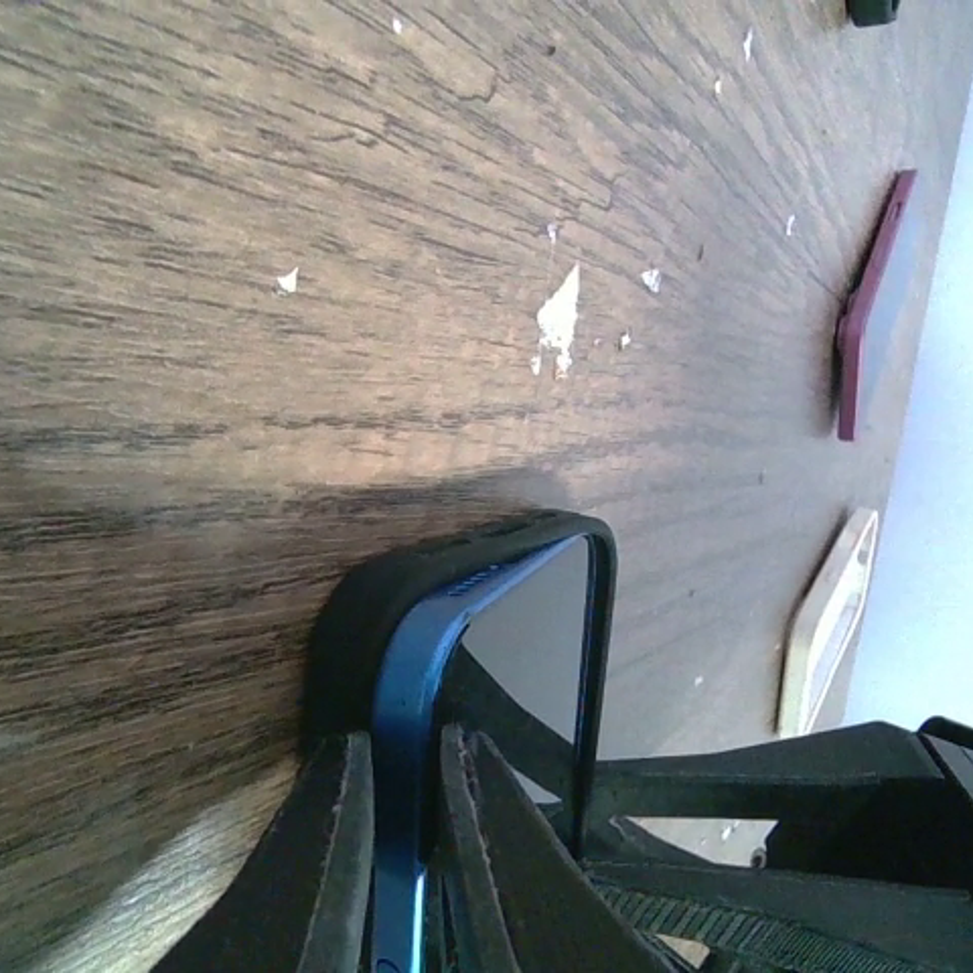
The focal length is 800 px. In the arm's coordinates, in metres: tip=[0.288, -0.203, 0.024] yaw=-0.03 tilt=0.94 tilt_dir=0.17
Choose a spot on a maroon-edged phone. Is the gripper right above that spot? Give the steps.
Maroon-edged phone: at (872, 309)
Going straight down, the gripper lands at: (406, 782)
Gap right in the image ≈ 0.343 m
Gap up in the image ≈ 0.041 m
Image right, in the arm's axes = (cos(yaw), sin(yaw)) = (cos(-0.03), sin(-0.03)) = (1.000, -0.030)
Image up, in the arm's axes = (-sin(yaw), cos(yaw)) = (0.030, 1.000)
Move = gap right * image right + gap up * image up = 0.343 * (1.000, -0.030) + 0.041 * (0.030, 1.000) = (0.344, 0.031) m
New position = tip + move = (0.288, -0.203) + (0.344, 0.031) = (0.632, -0.172) m
Length of the move = sqrt(0.344^2 + 0.031^2) = 0.345 m
Lined up (within 0.02 m)? 0.345 >= 0.02, so no
